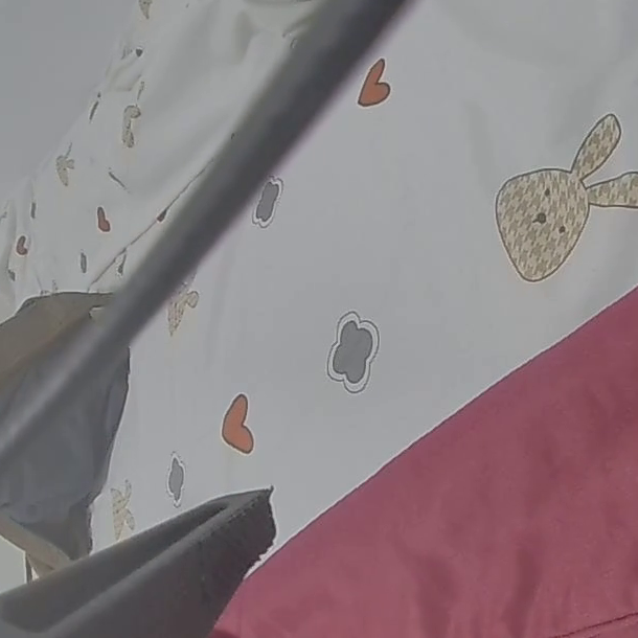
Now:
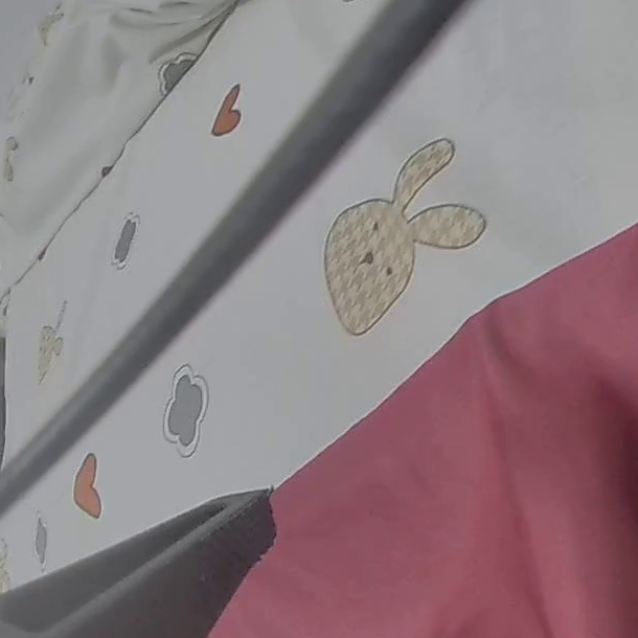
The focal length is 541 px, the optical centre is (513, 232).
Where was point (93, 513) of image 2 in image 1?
[244, 448]
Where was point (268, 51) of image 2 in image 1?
[410, 29]
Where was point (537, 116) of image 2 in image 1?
out of view
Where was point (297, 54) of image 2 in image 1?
[444, 34]
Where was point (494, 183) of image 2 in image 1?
out of view
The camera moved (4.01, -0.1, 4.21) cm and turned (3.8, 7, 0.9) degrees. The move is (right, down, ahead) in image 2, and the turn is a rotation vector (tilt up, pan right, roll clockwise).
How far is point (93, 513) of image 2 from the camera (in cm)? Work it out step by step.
Same point in image 1: (244, 448)
Lens distortion: too large to triangulate
Depth by eye ≈ 28.1 cm
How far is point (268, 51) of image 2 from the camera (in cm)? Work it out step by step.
Same point in image 1: (410, 29)
Lens distortion: too large to triangulate
Depth by eye ≈ 33.1 cm
